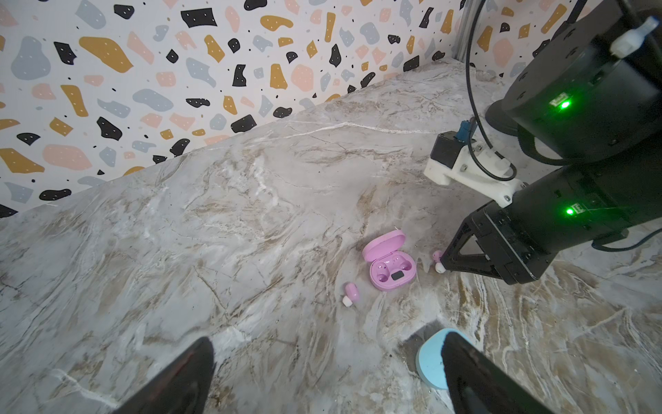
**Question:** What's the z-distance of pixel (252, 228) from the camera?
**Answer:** It's 37.2 centimetres away.

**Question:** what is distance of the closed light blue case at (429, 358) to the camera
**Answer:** Close to 22.7 centimetres.

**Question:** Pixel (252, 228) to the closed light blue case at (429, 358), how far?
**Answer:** I get 28.7 centimetres.

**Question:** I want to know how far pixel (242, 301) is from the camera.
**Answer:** I'd estimate 30.4 centimetres.

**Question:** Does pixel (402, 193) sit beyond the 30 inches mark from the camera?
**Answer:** no

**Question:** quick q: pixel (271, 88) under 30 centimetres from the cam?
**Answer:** no

